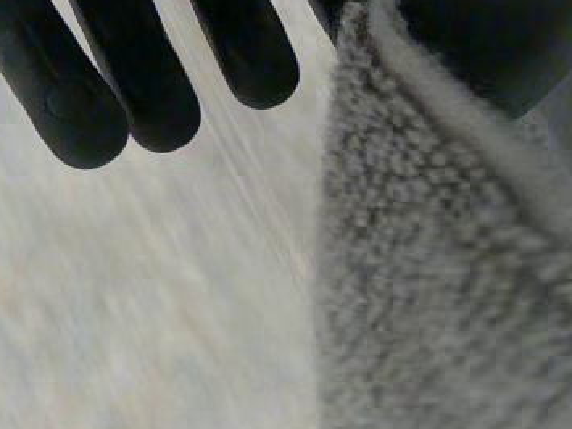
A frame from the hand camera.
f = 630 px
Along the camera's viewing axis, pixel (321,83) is 61 cm out.
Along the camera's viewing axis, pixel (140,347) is 53 cm out.
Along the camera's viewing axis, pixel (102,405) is 51 cm out.
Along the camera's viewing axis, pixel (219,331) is 55 cm out.
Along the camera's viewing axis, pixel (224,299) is 56 cm out.
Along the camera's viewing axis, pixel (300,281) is 58 cm out.
